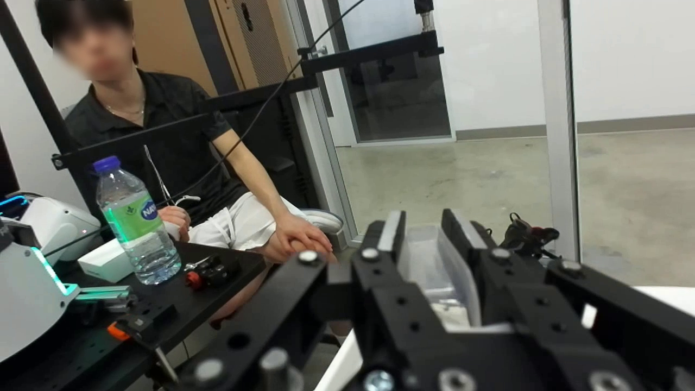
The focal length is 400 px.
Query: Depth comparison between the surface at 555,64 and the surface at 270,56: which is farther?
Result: surface at 270,56
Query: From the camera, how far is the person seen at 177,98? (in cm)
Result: 168
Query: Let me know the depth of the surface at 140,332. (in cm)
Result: 45
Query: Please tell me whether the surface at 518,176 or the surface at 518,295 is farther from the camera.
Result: surface at 518,176
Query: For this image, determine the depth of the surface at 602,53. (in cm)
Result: 263
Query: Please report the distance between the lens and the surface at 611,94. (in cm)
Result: 271
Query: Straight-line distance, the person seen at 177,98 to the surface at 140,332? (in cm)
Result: 145
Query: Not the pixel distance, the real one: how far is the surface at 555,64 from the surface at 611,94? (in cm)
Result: 158
